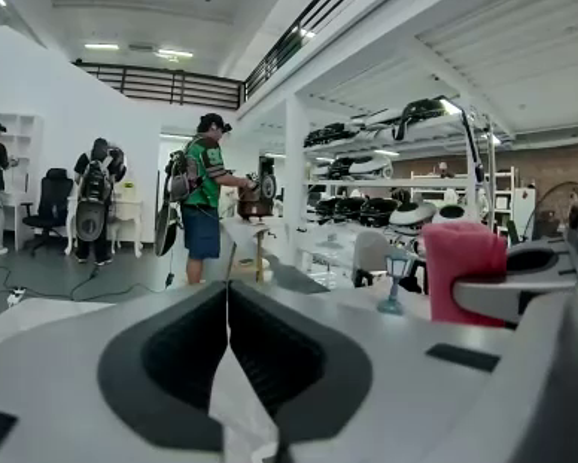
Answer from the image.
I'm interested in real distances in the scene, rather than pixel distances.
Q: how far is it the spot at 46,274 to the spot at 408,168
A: about 8.37 meters
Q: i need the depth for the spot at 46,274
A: about 1.45 meters
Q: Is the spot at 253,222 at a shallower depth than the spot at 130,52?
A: yes
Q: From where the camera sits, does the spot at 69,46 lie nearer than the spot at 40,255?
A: no
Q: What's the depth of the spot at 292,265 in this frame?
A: about 3.18 meters
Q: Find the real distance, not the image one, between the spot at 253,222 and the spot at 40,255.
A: about 2.62 meters
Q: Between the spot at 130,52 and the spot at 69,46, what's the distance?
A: about 2.09 meters
